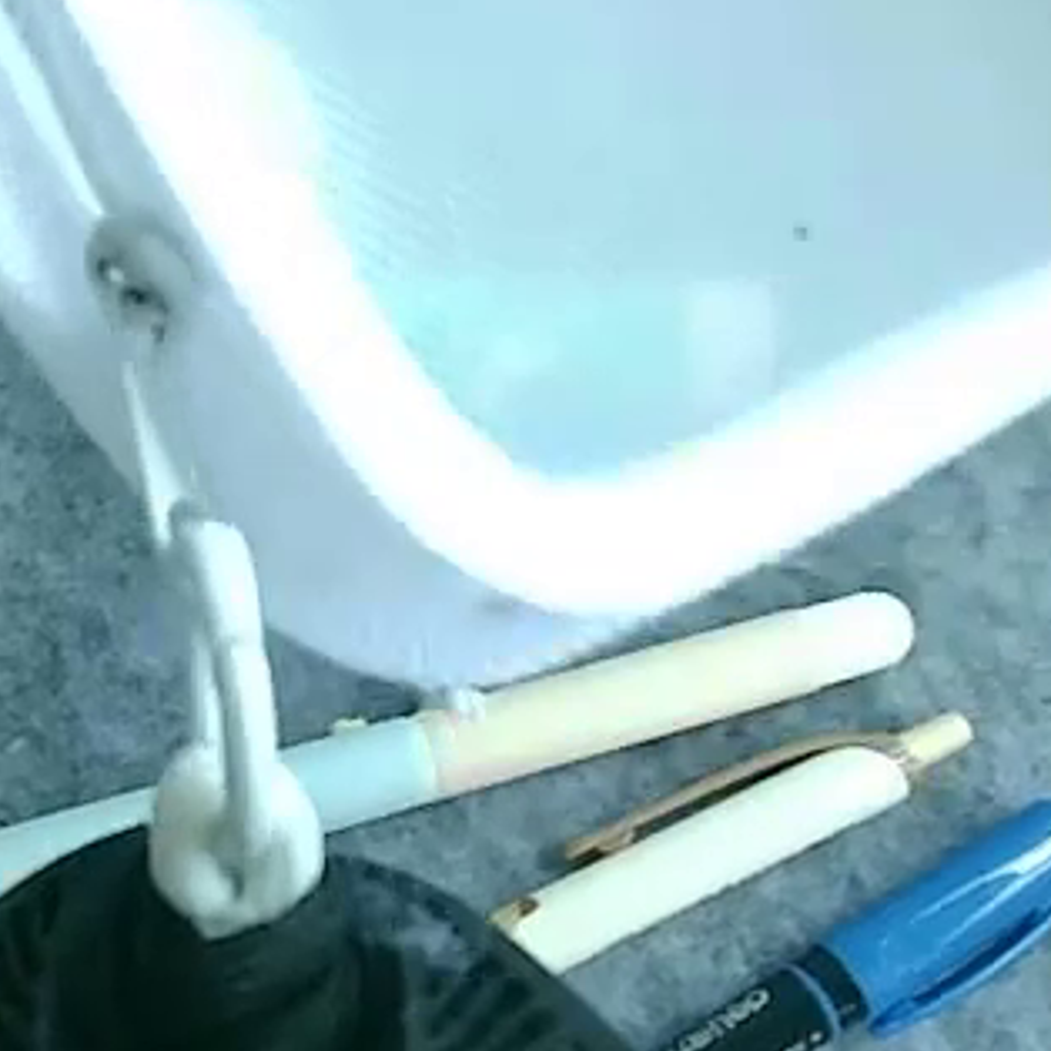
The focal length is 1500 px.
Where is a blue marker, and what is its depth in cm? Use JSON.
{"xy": [935, 938], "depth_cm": 19.5}
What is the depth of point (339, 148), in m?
0.214
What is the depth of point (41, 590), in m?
0.205
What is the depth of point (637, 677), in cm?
20.2
